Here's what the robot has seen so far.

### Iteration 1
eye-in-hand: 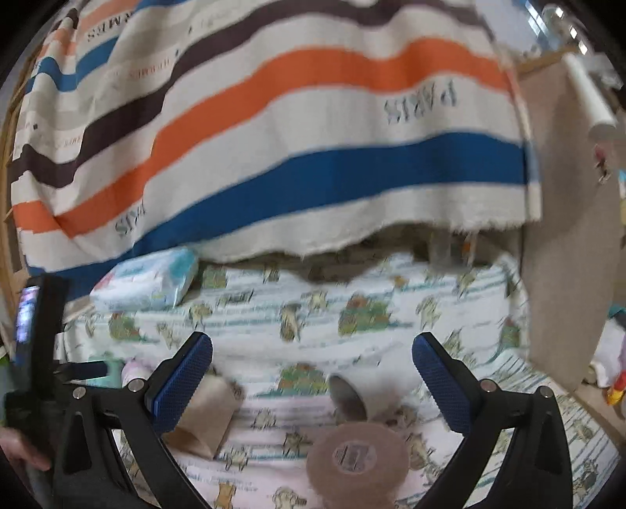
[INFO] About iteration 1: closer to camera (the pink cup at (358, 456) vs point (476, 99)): The pink cup at (358, 456)
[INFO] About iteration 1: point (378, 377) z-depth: 24.7 centimeters

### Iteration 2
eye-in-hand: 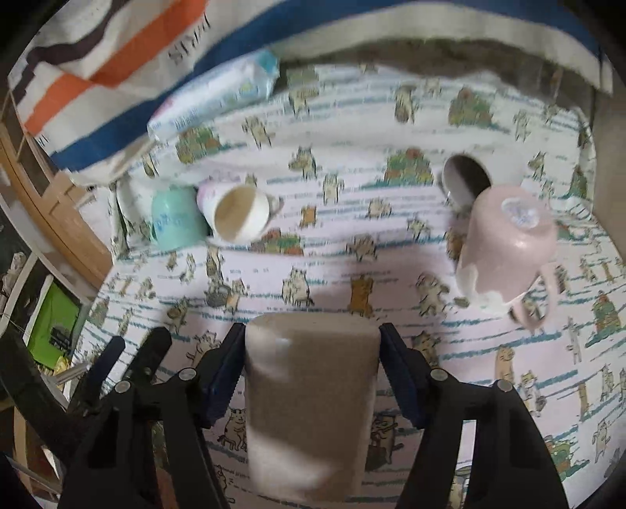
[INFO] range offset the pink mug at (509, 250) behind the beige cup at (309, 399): 4.0 centimeters
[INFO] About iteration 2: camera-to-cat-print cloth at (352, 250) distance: 25.3 centimeters
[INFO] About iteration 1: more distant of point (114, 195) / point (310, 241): Point (114, 195)
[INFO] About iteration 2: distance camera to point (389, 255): 23.8 centimeters
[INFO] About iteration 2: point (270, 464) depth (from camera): 8.2 centimeters
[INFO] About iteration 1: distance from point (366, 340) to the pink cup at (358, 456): 19.6 centimeters
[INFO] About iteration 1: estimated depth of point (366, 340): 32.2 centimeters
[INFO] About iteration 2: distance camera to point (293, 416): 8.6 centimeters
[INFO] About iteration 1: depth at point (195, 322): 30.0 centimeters
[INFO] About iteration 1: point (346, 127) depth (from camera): 23.8 centimeters
